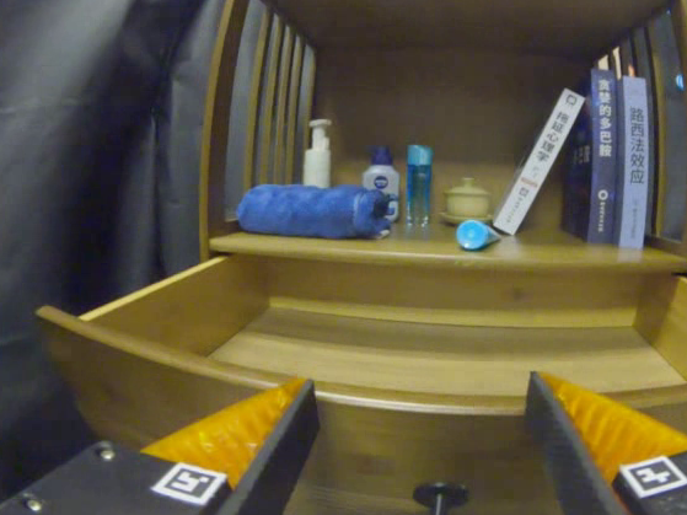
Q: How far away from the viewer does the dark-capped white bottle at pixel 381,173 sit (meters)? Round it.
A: The camera is 0.63 meters from the dark-capped white bottle at pixel 381,173.
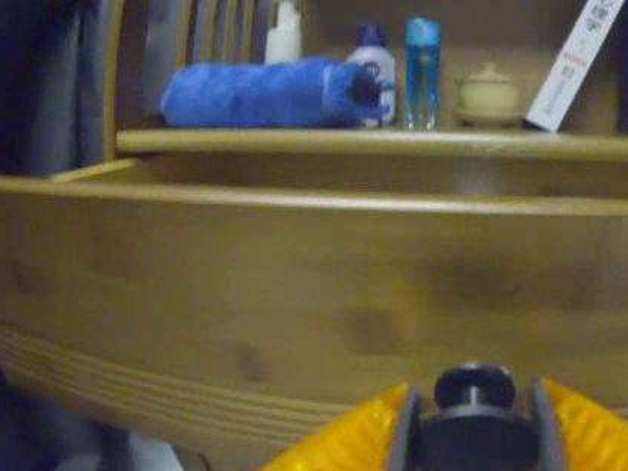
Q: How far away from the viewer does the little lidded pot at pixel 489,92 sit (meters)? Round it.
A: The camera is 0.49 meters from the little lidded pot at pixel 489,92.
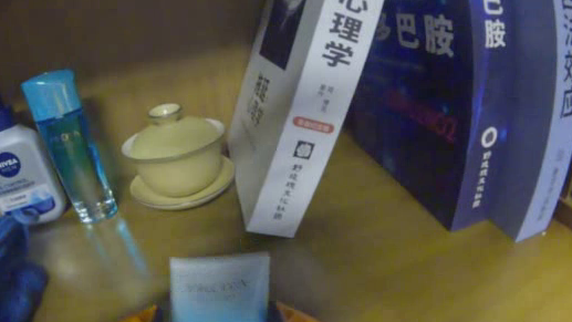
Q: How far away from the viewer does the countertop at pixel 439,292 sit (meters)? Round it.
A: The camera is 0.18 meters from the countertop at pixel 439,292.
